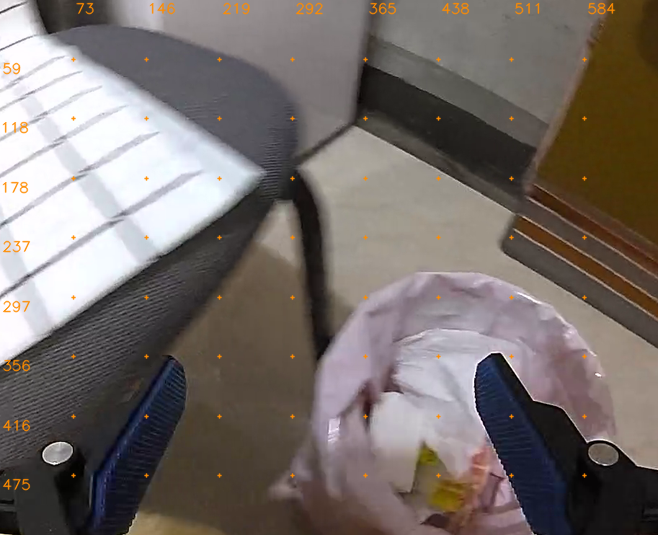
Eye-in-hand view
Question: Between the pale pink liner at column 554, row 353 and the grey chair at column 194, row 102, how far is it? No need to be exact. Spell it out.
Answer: sixteen inches

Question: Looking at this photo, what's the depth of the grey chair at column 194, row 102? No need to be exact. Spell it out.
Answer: eight inches

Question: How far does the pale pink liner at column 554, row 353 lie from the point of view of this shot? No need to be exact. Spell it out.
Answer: sixteen inches

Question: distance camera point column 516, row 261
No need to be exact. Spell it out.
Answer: thirty-two inches

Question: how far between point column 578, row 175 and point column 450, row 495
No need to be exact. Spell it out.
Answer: twenty-seven inches

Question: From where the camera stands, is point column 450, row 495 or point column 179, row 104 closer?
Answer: point column 179, row 104

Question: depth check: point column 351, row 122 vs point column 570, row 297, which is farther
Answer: point column 351, row 122

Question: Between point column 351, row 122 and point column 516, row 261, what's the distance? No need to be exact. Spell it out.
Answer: twenty inches

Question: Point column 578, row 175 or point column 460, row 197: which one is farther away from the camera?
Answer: point column 460, row 197

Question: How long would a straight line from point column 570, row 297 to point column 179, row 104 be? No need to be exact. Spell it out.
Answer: thirty-two inches

